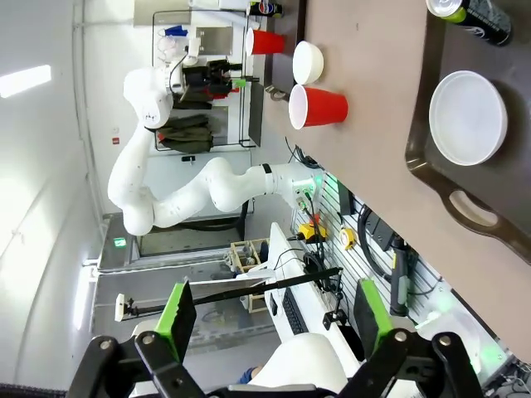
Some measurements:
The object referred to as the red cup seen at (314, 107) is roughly 5.2 in long.
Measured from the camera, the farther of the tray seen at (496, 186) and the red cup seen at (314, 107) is the red cup.
